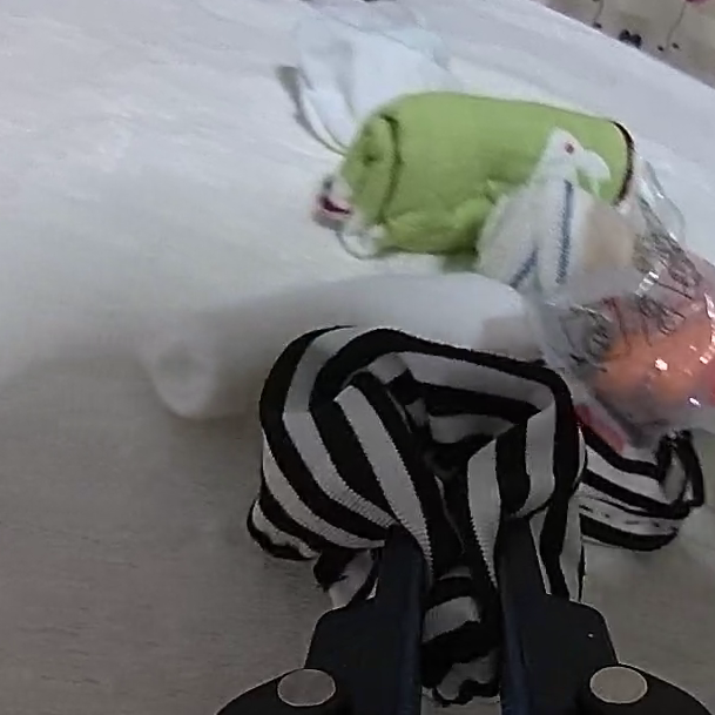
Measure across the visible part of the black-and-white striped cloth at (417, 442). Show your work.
True size ≈ 7.0 cm
Edges: (297, 338), (581, 585)
Size in pixels = √((581 - 297)² + (585 - 338)²) = 376 px
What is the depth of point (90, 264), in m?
0.187
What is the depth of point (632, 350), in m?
0.168
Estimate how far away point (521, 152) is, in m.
0.231
